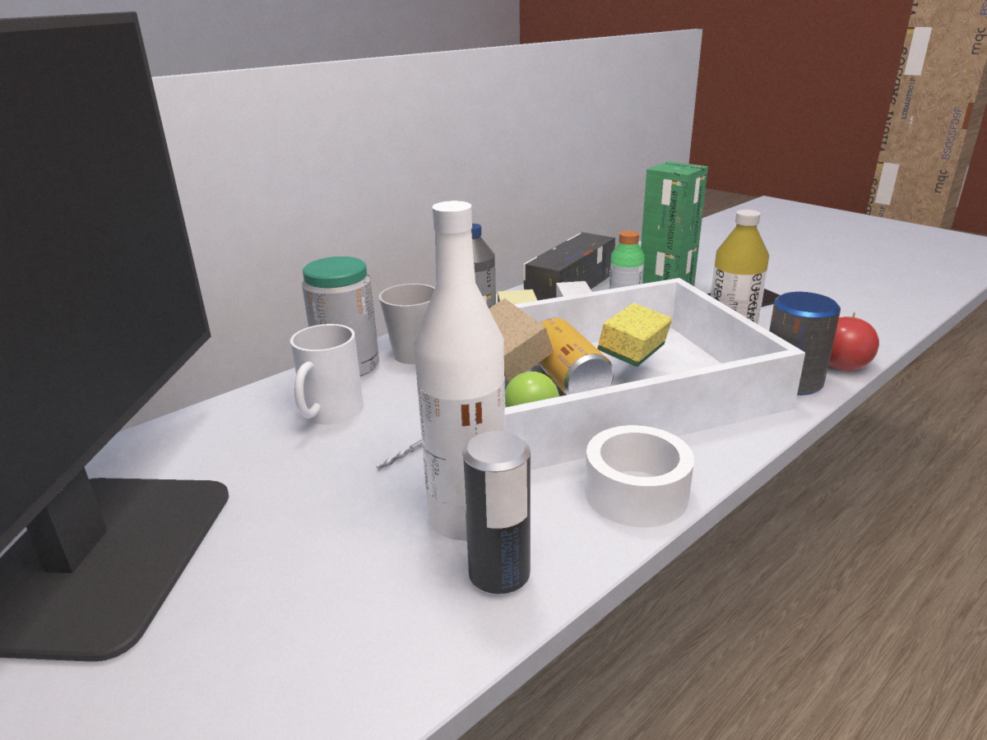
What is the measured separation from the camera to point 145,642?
1.845 feet

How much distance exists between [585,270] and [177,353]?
0.644 metres

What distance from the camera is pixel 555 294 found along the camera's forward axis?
3.648 ft

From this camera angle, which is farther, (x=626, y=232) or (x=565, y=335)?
(x=626, y=232)

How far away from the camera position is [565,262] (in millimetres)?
1122

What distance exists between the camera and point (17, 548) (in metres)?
0.648

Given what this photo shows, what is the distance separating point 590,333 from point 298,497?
47.5cm

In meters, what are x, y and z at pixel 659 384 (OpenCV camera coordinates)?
(0.176, 0.015, 0.760)

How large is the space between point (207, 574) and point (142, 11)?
3297 mm

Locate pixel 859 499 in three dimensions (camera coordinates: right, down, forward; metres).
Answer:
(0.853, 0.302, 1.666)

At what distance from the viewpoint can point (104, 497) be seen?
2.338 feet

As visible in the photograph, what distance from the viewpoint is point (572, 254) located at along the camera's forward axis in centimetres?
115.6

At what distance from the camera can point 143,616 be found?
0.573m

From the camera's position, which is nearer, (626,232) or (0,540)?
(0,540)

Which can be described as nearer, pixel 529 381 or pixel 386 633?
pixel 386 633

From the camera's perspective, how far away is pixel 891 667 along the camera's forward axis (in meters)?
1.257

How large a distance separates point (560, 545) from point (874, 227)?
1.181 m
